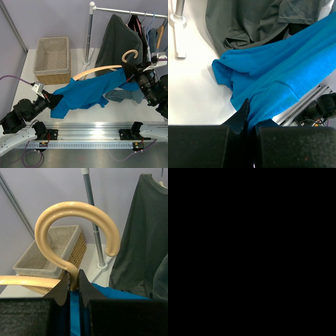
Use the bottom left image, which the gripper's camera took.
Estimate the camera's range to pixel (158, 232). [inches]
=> 15.3
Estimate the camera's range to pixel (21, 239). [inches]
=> 38.7
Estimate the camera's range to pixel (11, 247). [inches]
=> 36.0
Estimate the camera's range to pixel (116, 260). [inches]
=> 25.4
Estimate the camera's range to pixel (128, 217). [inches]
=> 21.7
